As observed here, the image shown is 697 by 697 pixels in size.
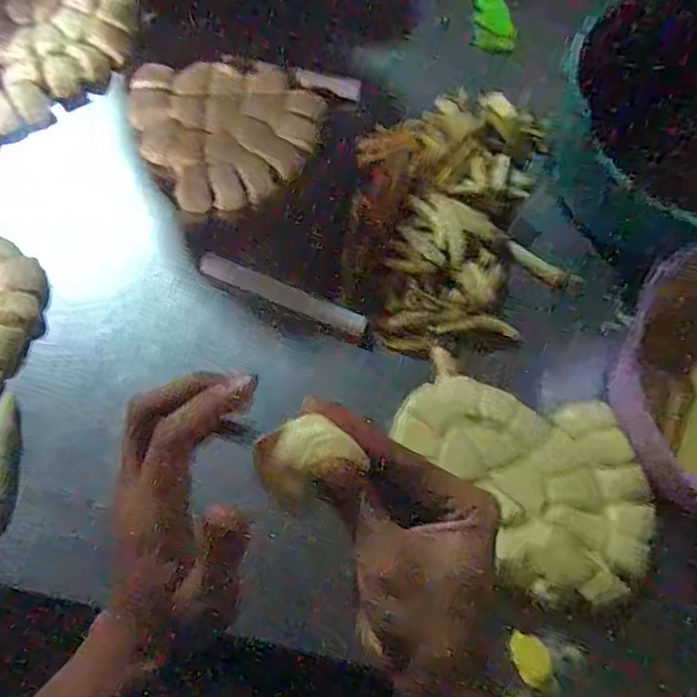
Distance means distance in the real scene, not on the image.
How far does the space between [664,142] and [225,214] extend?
0.48 metres

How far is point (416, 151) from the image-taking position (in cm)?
68.7

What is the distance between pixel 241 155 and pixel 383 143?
0.16 metres

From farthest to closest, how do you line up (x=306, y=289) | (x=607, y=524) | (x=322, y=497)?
1. (x=306, y=289)
2. (x=607, y=524)
3. (x=322, y=497)

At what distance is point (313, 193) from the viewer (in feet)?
2.21

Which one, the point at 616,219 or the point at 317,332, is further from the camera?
the point at 616,219

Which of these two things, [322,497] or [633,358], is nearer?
[322,497]

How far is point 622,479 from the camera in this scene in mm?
584

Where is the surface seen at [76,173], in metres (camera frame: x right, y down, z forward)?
(-0.332, -0.212, 0.688)

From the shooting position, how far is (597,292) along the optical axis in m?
0.67

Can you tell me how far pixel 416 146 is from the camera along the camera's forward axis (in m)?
0.69

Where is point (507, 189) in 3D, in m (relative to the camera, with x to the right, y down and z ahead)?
(0.165, -0.167, 0.653)

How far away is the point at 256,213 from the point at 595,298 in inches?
15.06

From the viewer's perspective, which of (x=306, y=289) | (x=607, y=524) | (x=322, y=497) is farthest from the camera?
(x=306, y=289)

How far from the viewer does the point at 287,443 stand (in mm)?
265

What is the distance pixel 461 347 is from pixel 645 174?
0.29m

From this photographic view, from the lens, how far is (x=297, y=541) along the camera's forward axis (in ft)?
0.88

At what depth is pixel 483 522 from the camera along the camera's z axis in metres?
0.28

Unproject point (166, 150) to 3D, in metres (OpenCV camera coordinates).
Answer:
(-0.211, -0.227, 0.667)

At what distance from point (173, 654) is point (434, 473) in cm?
15.1

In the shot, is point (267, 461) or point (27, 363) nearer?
point (267, 461)

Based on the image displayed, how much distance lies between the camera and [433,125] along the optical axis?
69.9 cm

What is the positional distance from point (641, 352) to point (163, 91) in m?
0.60
